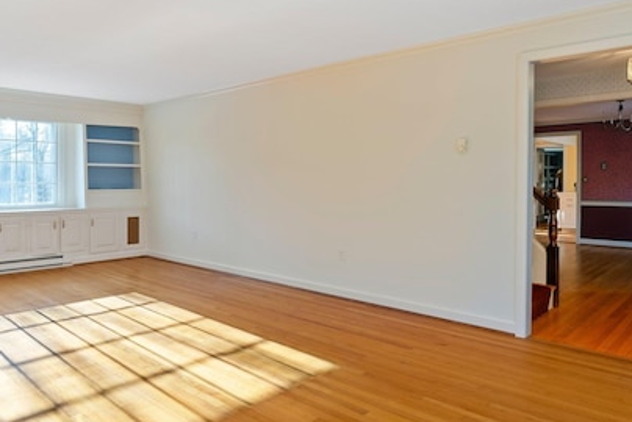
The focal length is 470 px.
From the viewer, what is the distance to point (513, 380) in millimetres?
2978

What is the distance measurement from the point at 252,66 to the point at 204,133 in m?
1.84

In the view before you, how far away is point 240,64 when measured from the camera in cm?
477

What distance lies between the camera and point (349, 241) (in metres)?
4.85

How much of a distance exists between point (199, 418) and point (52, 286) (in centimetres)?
383

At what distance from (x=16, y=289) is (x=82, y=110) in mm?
2815

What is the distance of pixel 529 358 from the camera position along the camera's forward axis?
10.9 ft

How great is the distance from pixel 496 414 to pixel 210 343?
80.6 inches

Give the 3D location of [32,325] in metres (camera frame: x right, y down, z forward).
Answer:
(-2.45, 0.98, 3.98)

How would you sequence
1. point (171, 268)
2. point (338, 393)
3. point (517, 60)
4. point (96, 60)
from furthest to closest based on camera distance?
point (171, 268) → point (96, 60) → point (517, 60) → point (338, 393)

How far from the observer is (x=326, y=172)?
4987 mm

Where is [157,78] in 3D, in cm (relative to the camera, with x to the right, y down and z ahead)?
(-190, -158, 540)

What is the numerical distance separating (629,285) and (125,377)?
18.2 ft

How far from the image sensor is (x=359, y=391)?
2802mm

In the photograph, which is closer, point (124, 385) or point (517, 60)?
point (124, 385)

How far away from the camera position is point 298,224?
210 inches

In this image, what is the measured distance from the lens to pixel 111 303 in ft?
15.4

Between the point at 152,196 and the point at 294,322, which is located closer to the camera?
the point at 294,322

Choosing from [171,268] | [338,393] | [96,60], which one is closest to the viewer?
[338,393]

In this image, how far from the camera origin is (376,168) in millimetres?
4553

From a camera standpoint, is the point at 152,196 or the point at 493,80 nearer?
the point at 493,80

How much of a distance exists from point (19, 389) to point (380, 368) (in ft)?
7.34

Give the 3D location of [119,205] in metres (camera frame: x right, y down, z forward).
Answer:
(-3.14, -0.10, 7.32)
